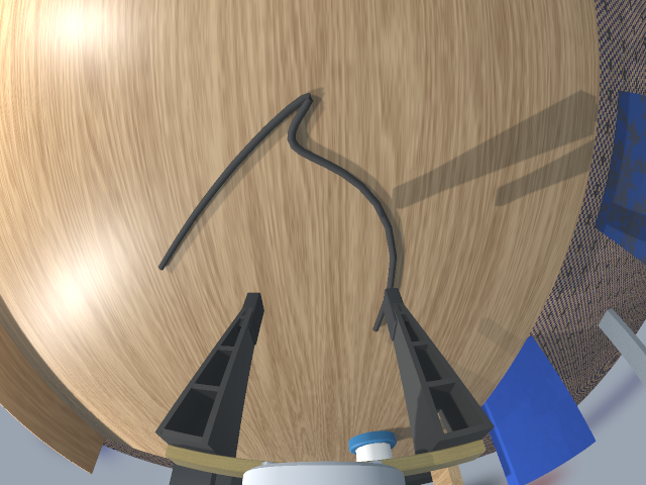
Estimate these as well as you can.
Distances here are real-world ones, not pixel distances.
Question: what is distance between point x=175, y=389 and point x=396, y=263
Round it.
Answer: 14 in.

Question: Estimate how far from the lens point x=483, y=319 is. Round it.
Answer: 11 in.

Question: Which is at a greater distance from the camera, point x=398, y=71 or point x=51, y=301?
Answer: Point x=51, y=301.

Question: Point x=396, y=263 or point x=54, y=359: which one is farther away from the camera?
Answer: Point x=54, y=359.

Question: I want to know how far point x=175, y=389 is from the camera. Round it.
Answer: 13 in.

